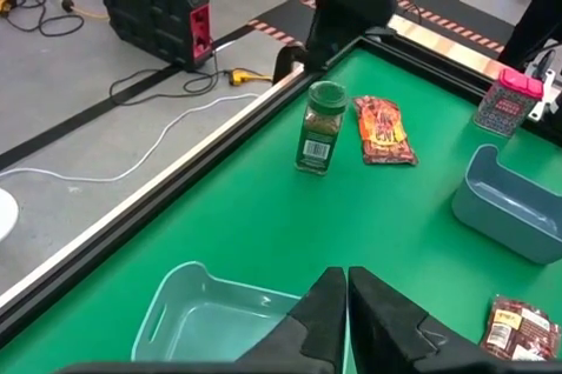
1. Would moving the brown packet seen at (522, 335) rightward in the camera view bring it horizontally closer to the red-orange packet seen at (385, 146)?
No
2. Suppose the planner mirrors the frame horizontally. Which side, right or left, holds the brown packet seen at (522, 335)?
Left
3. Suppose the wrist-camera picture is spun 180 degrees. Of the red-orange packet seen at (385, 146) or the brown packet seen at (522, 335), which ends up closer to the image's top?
The brown packet
